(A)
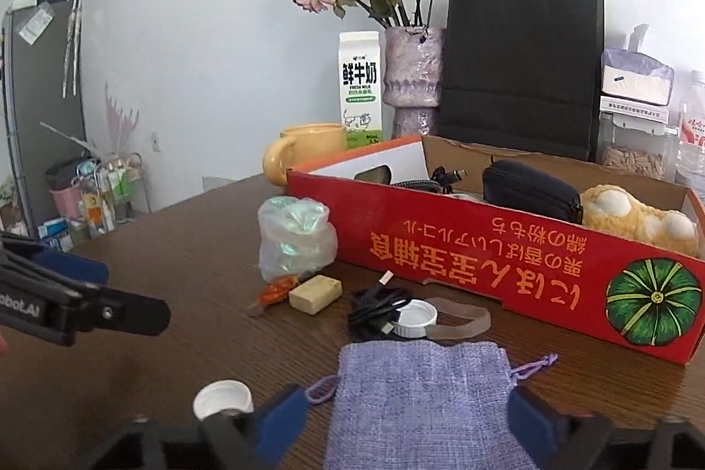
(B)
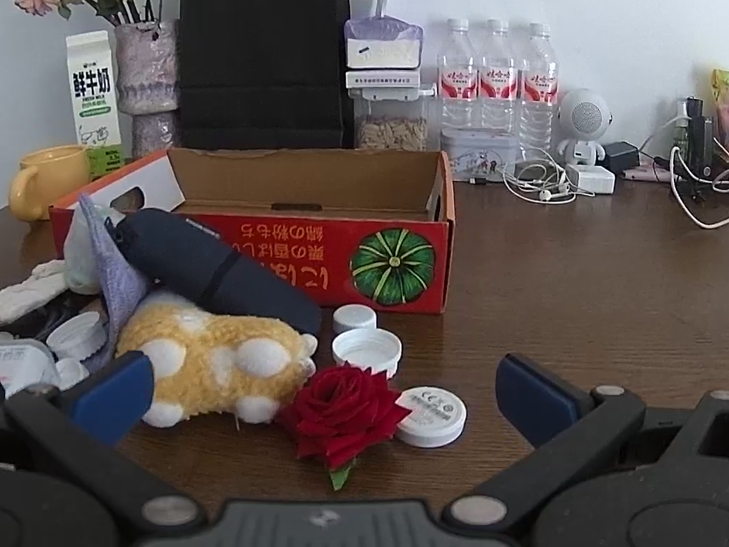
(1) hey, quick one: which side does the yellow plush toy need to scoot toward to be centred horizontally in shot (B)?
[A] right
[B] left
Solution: A
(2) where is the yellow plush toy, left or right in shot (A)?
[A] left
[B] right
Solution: B
